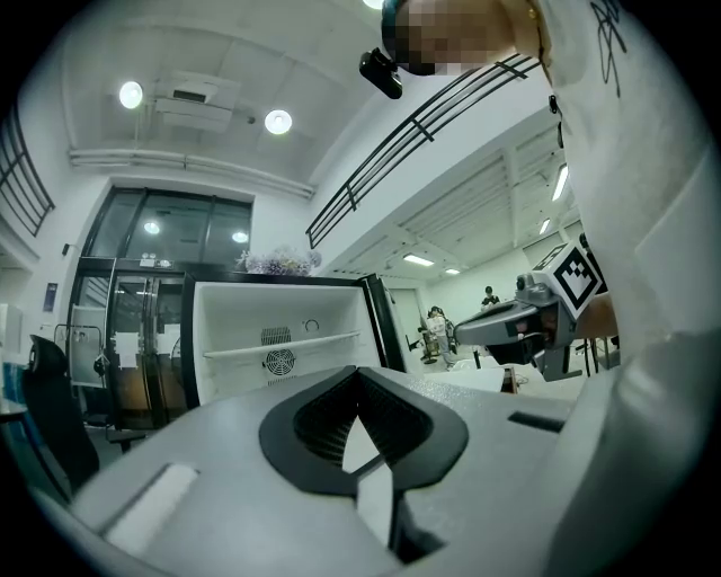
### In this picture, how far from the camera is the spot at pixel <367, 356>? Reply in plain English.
The spot at pixel <367, 356> has a depth from the camera of 0.43 m.

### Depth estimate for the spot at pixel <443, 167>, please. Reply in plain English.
From the viewpoint of this photo, the spot at pixel <443, 167> is 1.52 m away.

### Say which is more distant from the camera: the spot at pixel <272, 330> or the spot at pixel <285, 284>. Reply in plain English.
Ranking the spot at pixel <272, 330> and the spot at pixel <285, 284> by depth, the farther comes out as the spot at pixel <272, 330>.

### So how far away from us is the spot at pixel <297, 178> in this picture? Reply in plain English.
The spot at pixel <297, 178> sits 3.80 m from the camera.

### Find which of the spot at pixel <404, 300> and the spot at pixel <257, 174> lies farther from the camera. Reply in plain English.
In terms of distance to the camera, between the spot at pixel <404, 300> and the spot at pixel <257, 174> the larger belongs to the spot at pixel <404, 300>.

